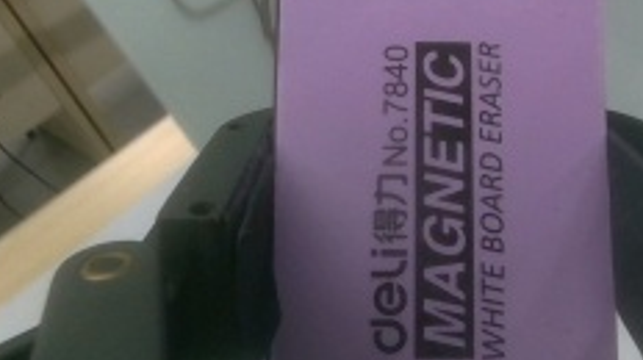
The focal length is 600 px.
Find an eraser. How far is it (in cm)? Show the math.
Position in the image: (444, 344)
Opposite edges: (275, 152), (605, 152)
Span in pixels = 605 - 275 = 330 px
Actual span ≈ 4.8 cm
Distance = focal length * actual span / span in pixels = 600 * 4.8 / 330 = 8.7 cm
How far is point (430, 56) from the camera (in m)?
0.09
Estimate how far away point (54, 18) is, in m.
1.34
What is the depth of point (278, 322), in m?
0.09
